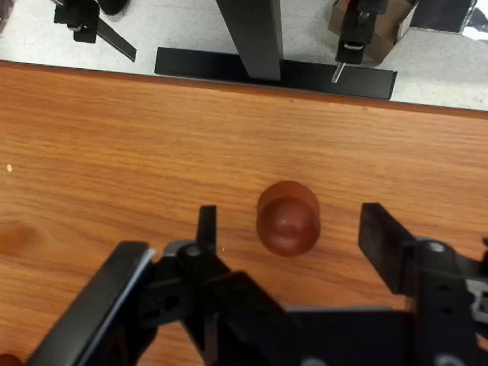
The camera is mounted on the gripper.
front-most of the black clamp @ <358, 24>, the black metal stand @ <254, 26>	the black clamp
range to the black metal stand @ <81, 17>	14.7 inches
